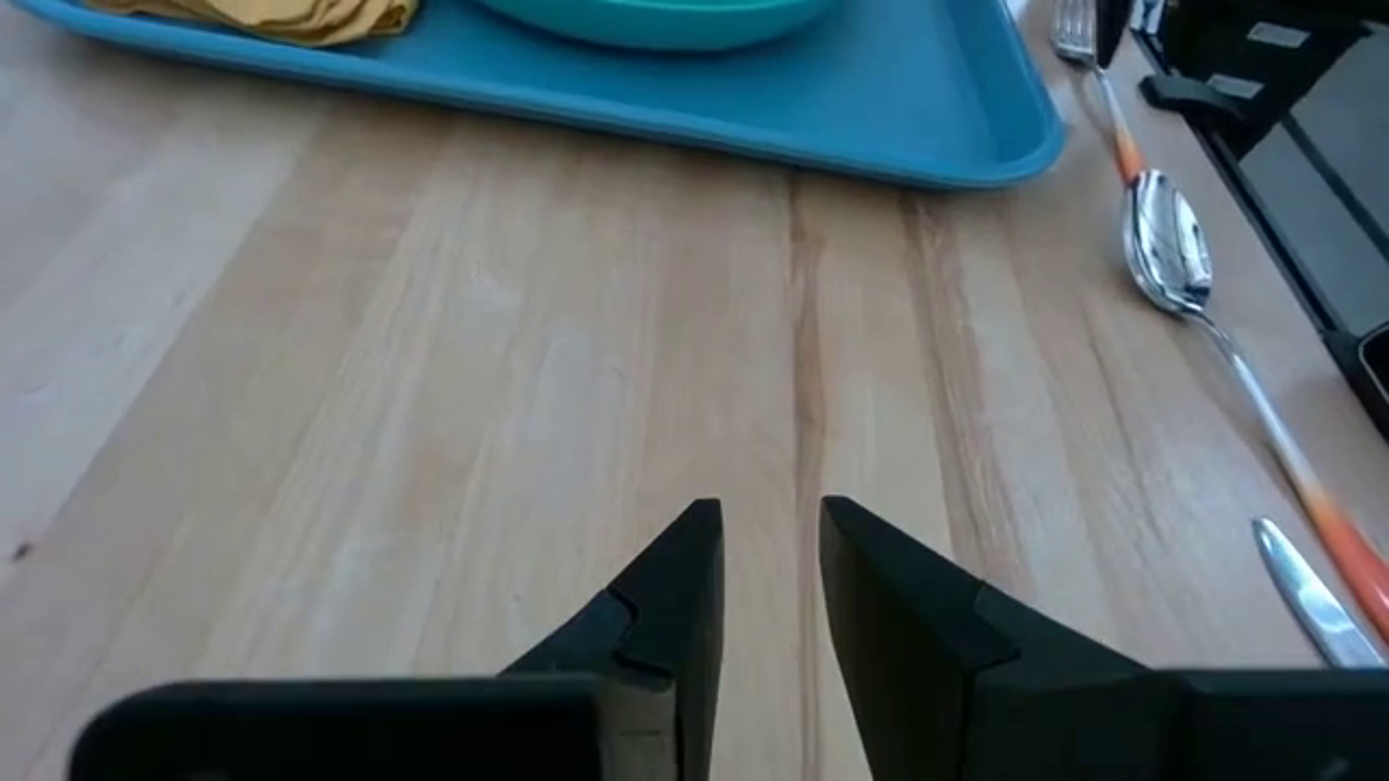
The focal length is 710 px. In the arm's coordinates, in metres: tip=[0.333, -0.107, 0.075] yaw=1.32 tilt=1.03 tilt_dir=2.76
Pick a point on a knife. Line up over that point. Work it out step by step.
Knife: pixel (1329, 625)
Where the gripper would land: (671, 681)
Gap right in the image: about 0.200 m
Gap up in the image: about 0.023 m
Image right, in the arm's axes = (cos(yaw), sin(yaw)) = (cos(1.32), sin(1.32)) = (0.248, 0.969)
Image up, in the arm's axes = (-sin(yaw), cos(yaw)) = (-0.969, 0.248)
Move = gap right * image right + gap up * image up = 0.200 * (0.248, 0.969) + 0.023 * (-0.969, 0.248) = (0.027, 0.200) m
New position = tip + move = (0.333, -0.107) + (0.027, 0.200) = (0.360, 0.093) m
Distance to move = sqrt(0.027^2 + 0.200^2) = 0.202 m
Lined up to begin with (within 0.02 m)? 0.202 >= 0.02, so no
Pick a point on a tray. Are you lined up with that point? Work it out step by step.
Tray: pixel (895, 96)
Where the gripper would land: (671, 681)
Gap right in the image: about 0.103 m
Gap up in the image: about 0.282 m
Image right, in the arm's axes = (cos(yaw), sin(yaw)) = (cos(1.32), sin(1.32)) = (0.248, 0.969)
Image up, in the arm's axes = (-sin(yaw), cos(yaw)) = (-0.969, 0.248)
Move = gap right * image right + gap up * image up = 0.103 * (0.248, 0.969) + 0.282 * (-0.969, 0.248) = (-0.248, 0.170) m
New position = tip + move = (0.333, -0.107) + (-0.248, 0.170) = (0.085, 0.063) m
Distance to move = sqrt((-0.248)^2 + 0.170^2) = 0.301 m
Lined up (within 0.02 m)? 0.301 >= 0.02, so no
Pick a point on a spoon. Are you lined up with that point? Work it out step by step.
Spoon: pixel (1164, 239)
Where the gripper would land: (671, 681)
Gap right in the image: about 0.197 m
Gap up in the image: about 0.177 m
Image right, in the arm's axes = (cos(yaw), sin(yaw)) = (cos(1.32), sin(1.32)) = (0.248, 0.969)
Image up, in the arm's axes = (-sin(yaw), cos(yaw)) = (-0.969, 0.248)
Move = gap right * image right + gap up * image up = 0.197 * (0.248, 0.969) + 0.177 * (-0.969, 0.248) = (-0.123, 0.235) m
New position = tip + move = (0.333, -0.107) + (-0.123, 0.235) = (0.210, 0.128) m
Distance to move = sqrt((-0.123)^2 + 0.235^2) = 0.265 m
Lined up (within 0.02 m)? 0.265 >= 0.02, so no
